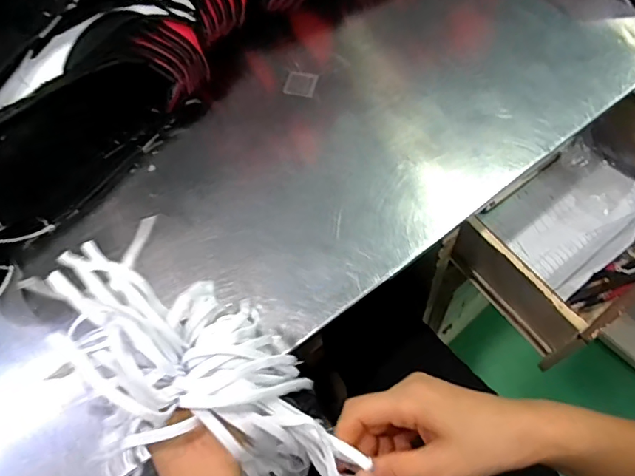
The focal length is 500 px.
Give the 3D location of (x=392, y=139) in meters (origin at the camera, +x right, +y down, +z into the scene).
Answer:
(0.084, -0.109, 0.546)

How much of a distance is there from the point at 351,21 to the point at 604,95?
1.147 ft

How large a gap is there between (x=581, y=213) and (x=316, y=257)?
36.4 centimetres

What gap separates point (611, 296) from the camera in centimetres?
60.0

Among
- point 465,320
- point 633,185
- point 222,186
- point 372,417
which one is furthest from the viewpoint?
point 465,320

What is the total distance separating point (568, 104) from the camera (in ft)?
1.80

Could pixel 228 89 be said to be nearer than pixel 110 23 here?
No

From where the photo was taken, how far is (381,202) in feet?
1.69

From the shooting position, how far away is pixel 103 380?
298 mm

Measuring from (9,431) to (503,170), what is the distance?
53.2 centimetres

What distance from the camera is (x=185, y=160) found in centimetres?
56.6

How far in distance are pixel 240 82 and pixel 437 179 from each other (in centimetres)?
29.0

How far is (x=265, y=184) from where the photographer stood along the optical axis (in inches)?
21.37

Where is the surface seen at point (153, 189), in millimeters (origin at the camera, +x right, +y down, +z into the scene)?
(-173, -51, 545)

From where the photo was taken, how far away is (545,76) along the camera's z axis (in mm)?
571

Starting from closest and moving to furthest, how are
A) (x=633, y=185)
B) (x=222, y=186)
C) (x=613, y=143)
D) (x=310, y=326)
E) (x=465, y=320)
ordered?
(x=310, y=326) → (x=222, y=186) → (x=633, y=185) → (x=613, y=143) → (x=465, y=320)

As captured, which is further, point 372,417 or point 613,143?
point 613,143

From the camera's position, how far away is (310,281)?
48.7 centimetres

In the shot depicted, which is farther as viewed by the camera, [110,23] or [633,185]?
[633,185]

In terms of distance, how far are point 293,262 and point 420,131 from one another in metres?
0.20

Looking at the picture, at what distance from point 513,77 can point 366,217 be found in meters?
0.25

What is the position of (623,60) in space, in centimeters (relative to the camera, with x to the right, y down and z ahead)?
(36.5, -21.2, 57.3)

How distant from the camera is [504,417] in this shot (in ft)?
0.99
